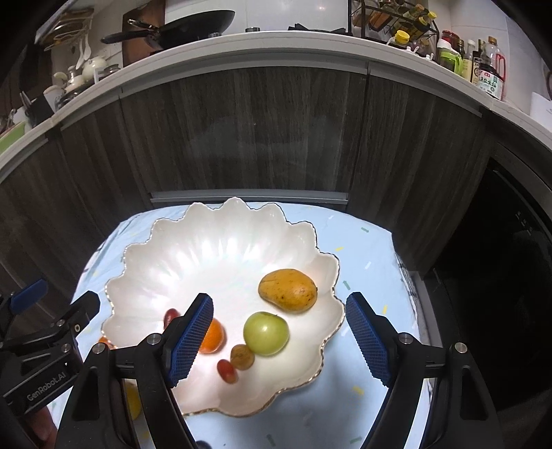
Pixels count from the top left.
Compared with the white scalloped bowl near 220,221, is the brown fruit near 242,356 closer to the camera?
Yes.
Which one is less deep in the scene, the yellow mango near 288,289 or the green fruit near 265,333?
The green fruit.
Which one's further back, the surface at 304,236 or the surface at 304,181?
The surface at 304,181.
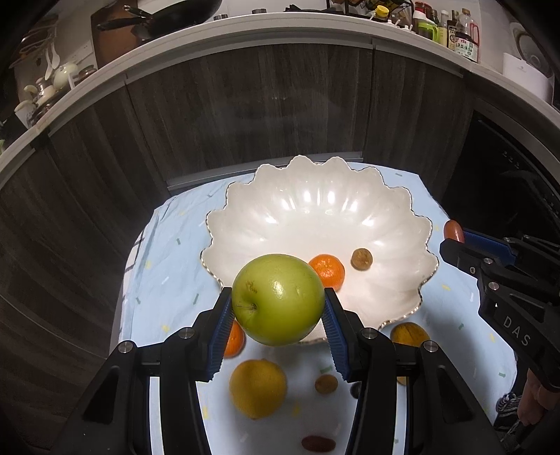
Compared with the small brown round fruit near 361,259, is the pale blue cloth near 168,259 closer to the camera?
No.
Which one is less deep in the scene, the green apple near 278,299 or the white scalloped bowl near 315,210?
The green apple.
Which one's further back, the surface at 265,112 or the lemon near 258,387?
The surface at 265,112.
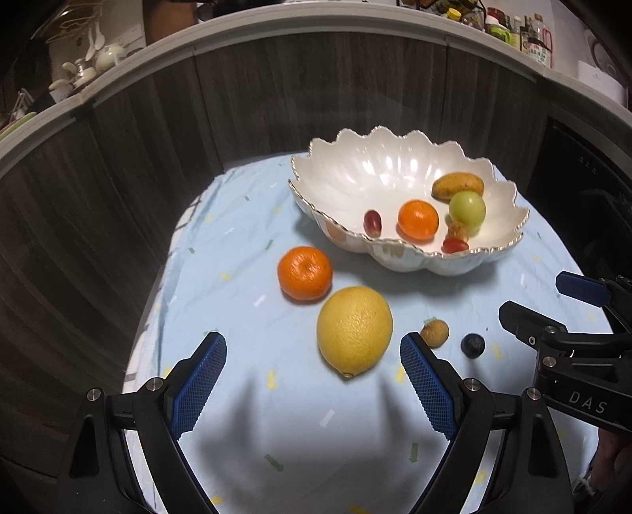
Compared with the yellow lemon near 354,330, is the mandarin near 304,272 closer to the camera?
No.
Which one is less deep in the scene, the surface at 477,195 or the small brown fruit near 434,333?
The small brown fruit near 434,333.
Which one's further back, the dark blue berry near 473,345 or the cloth-covered table near 245,221?
The cloth-covered table.
